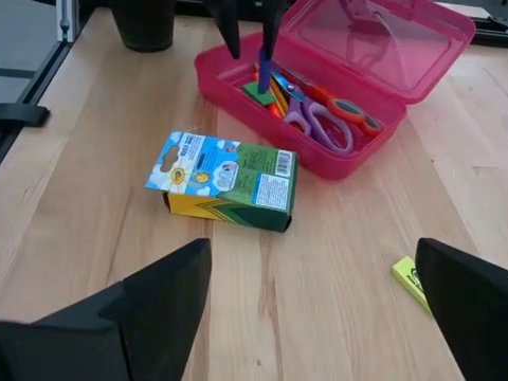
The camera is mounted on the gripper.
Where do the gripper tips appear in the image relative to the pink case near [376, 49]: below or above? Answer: below
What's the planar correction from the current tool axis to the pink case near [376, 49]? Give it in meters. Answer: right 0.109 m and up 0.072 m
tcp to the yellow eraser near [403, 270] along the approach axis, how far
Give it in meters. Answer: around 0.138 m
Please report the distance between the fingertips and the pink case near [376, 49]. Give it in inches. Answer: around 15.2 in
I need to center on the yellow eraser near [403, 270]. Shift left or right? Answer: right
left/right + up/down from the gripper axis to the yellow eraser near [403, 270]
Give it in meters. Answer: right 0.089 m and down 0.100 m
